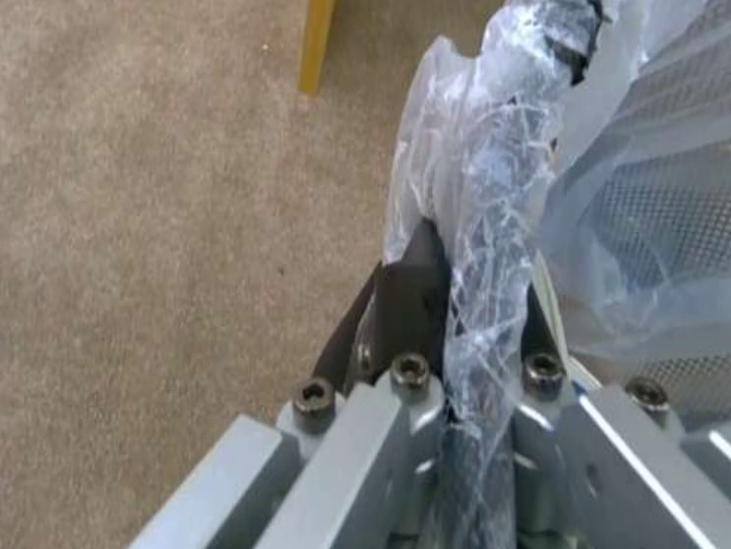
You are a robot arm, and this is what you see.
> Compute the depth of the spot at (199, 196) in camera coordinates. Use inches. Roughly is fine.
Looks like 21 inches.
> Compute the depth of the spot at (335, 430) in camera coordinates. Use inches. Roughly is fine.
Looks like 3 inches.
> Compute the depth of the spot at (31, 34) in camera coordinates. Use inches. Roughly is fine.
Looks like 22 inches.
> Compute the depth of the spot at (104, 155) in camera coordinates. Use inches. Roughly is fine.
Looks like 20 inches.
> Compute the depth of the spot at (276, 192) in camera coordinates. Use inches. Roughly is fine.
Looks like 22 inches.
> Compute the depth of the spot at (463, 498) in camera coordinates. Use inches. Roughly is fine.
Looks like 4 inches.
